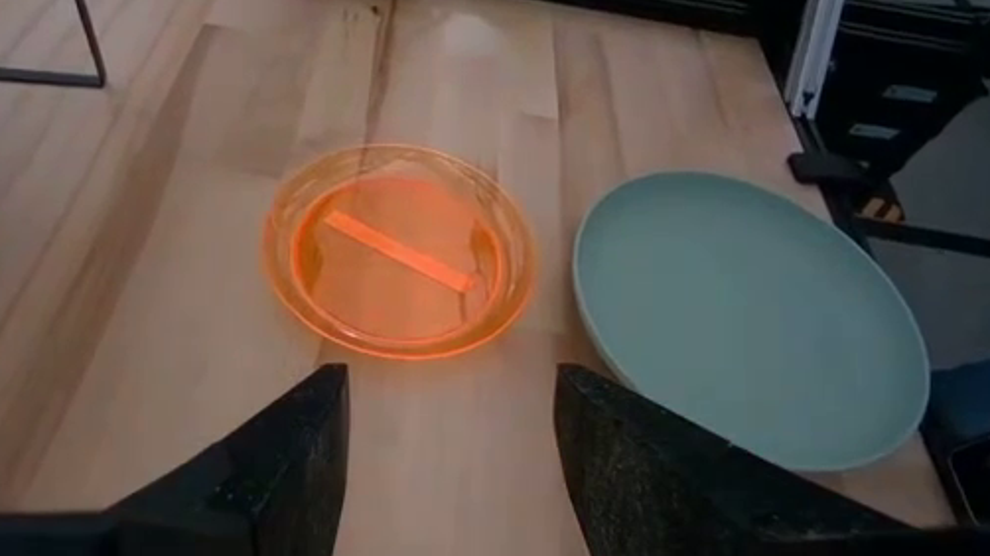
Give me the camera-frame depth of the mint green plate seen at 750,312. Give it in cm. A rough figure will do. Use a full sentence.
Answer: The distance from the camera to the mint green plate seen at 750,312 is 39 cm.
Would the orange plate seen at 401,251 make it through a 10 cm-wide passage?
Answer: no
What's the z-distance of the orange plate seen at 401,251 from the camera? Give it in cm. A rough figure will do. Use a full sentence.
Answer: The orange plate seen at 401,251 is at a depth of 39 cm.
